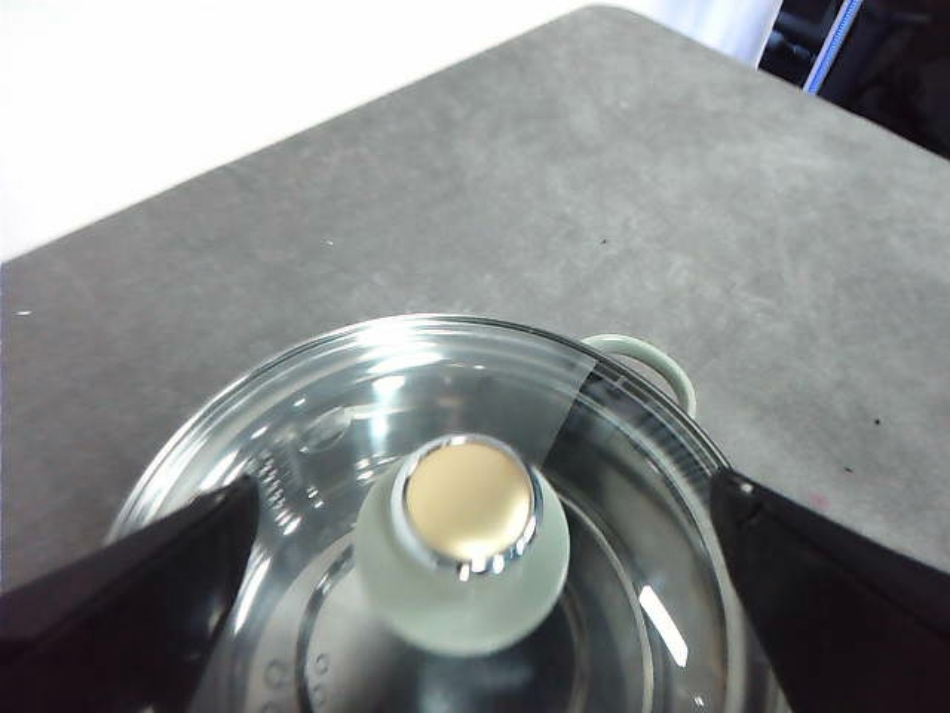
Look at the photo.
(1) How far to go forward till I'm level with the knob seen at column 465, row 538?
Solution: 51 millimeters more.
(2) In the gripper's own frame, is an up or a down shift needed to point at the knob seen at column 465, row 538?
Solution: It's down.
